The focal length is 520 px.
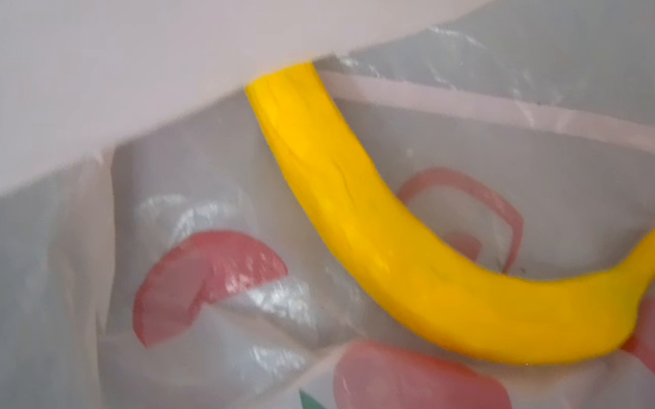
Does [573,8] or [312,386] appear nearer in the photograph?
[312,386]

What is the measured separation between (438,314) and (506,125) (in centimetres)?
8.0

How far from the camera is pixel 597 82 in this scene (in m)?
0.208

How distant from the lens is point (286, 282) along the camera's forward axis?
0.636ft

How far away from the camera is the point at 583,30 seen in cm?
21.3

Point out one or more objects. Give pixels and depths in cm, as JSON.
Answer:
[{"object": "yellow banana", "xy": [443, 277], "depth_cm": 17.1}]

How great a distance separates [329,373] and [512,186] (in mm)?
96

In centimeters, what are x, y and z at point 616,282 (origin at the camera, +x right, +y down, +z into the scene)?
(10.2, 2.6, 18.0)

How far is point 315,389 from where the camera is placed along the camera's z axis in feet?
0.599

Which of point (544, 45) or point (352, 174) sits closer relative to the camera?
point (352, 174)

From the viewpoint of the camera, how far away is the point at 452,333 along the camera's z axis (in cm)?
17.1

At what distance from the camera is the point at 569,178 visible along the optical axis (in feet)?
0.653

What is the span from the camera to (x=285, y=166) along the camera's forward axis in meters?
0.186

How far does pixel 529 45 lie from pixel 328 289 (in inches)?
4.89

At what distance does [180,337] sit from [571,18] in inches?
7.71

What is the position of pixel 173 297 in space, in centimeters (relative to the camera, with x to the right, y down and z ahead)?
(-5.7, 3.2, 19.4)

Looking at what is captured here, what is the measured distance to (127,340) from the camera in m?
0.192
